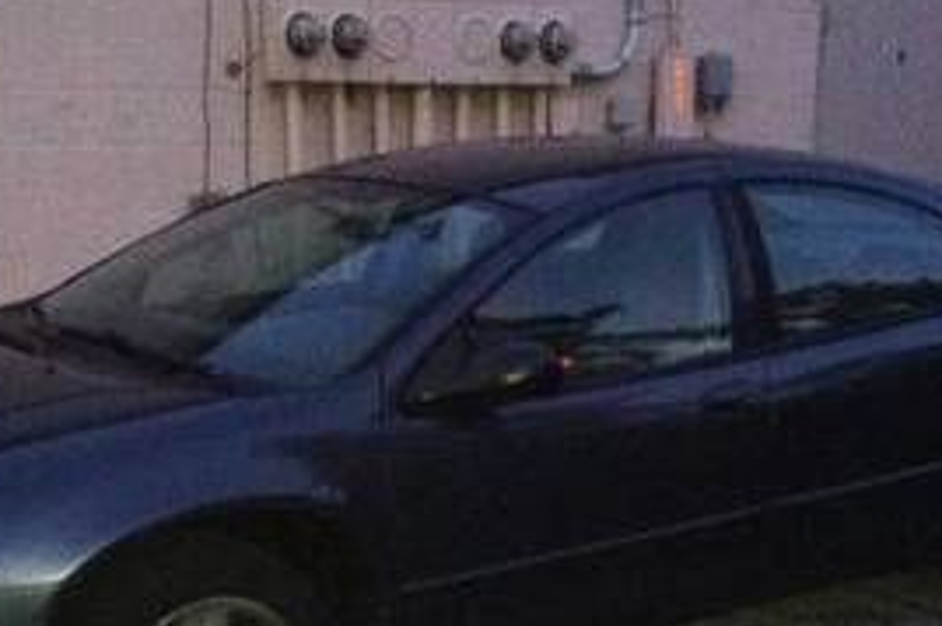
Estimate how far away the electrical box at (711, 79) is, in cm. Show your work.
Endpoints: (714, 50), (714, 115)
Actual size: about 31.9 cm
Apparent size = 115 - 50 = 65 px
Focal length: about 1740 px
Depth = focal length * actual size / apparent size = 1740 * 31.9 / 65 = 853.9 cm
